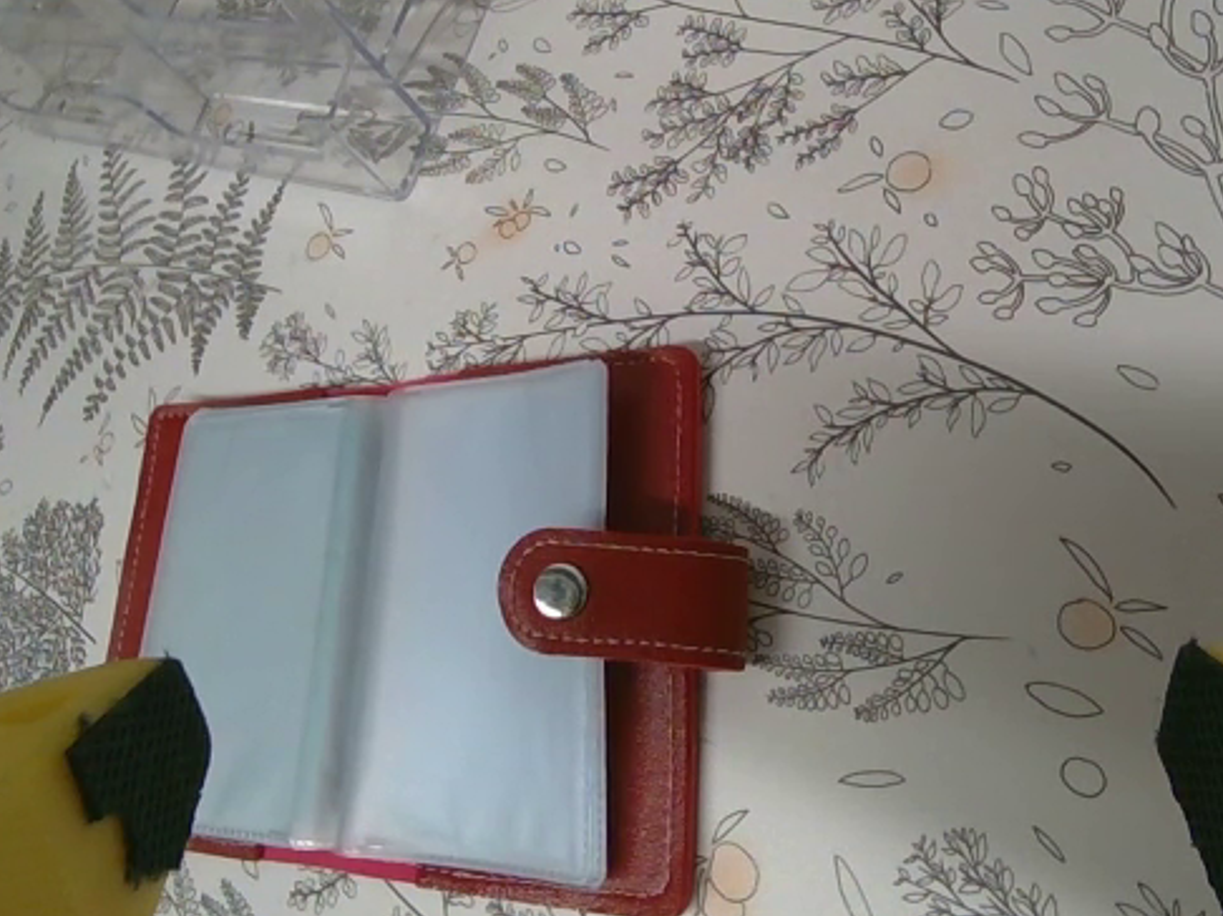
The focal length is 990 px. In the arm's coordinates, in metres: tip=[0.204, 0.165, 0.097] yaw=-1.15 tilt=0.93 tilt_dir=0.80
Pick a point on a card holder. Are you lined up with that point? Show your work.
Card holder: pixel (393, 630)
Where the gripper would land if it went straight down: (911, 712)
Offset right in the image ≈ -0.102 m
Offset up in the image ≈ 0.018 m
Image right, in the arm's axes = (cos(yaw), sin(yaw)) = (cos(-1.15), sin(-1.15)) = (0.408, -0.913)
Image up, in the arm's axes = (-sin(yaw), cos(yaw)) = (0.913, 0.408)
Move = offset right * image right + offset up * image up = -0.102 * (0.408, -0.913) + 0.018 * (0.913, 0.408) = (-0.025, 0.100) m
New position = tip + move = (0.204, 0.165) + (-0.025, 0.100) = (0.179, 0.265) m
Length of the move = sqrt((-0.025)^2 + 0.100^2) = 0.103 m
Lined up (within 0.02 m)? 0.103 >= 0.02, so no
